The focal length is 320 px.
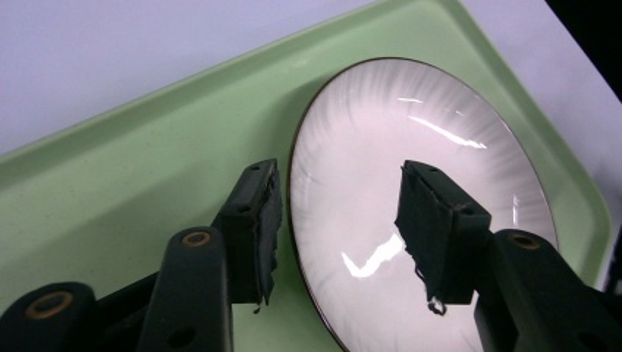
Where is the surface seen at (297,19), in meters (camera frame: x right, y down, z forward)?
(-0.009, -0.103, 0.209)

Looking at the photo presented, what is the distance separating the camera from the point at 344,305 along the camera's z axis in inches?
6.16

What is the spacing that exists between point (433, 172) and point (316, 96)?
0.081 meters

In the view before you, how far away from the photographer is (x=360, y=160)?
184 mm

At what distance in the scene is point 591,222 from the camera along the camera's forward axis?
0.909 feet

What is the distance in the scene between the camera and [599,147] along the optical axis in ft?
1.096

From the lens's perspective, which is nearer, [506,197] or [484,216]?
[484,216]

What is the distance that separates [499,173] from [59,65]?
0.843ft

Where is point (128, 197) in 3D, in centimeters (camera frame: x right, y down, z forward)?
(-7.7, 0.9, 13.4)

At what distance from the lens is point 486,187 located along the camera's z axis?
0.717ft

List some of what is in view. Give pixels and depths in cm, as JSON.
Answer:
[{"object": "green tray", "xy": [145, 154], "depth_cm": 14.2}, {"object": "white plate", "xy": [361, 175], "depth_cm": 18.3}]

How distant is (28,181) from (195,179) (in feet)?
0.199

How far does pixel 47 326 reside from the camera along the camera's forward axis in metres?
0.049

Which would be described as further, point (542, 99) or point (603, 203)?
point (542, 99)

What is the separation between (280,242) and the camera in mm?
157

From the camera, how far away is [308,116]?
0.156 m

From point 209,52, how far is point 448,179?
5.71 inches
